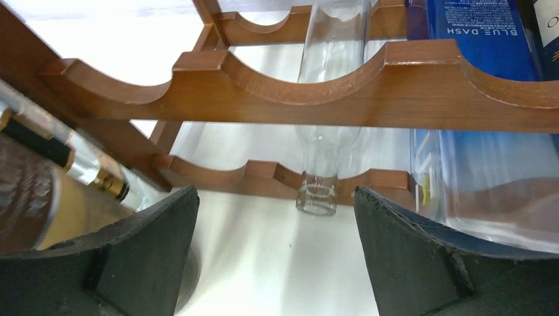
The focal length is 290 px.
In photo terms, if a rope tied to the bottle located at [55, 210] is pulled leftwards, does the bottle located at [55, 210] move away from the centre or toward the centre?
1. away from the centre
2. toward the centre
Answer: 1
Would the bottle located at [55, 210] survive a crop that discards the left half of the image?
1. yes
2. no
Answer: 2
